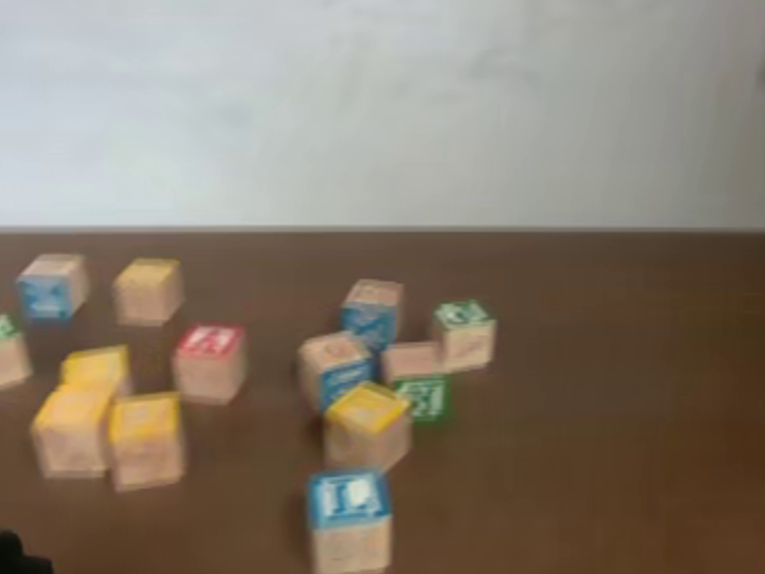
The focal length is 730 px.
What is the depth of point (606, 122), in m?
0.598
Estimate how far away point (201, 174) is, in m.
0.607
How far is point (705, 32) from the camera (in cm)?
56.5
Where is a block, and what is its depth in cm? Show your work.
Pixel: (347, 500)
Endpoints: (309, 525), (390, 525)
Apparent size = 390 - 309 = 81 px
True size ≈ 3.3 cm
Distance = focal length * true size / apparent size = 730 * 3.3 / 81 = 29.7 cm
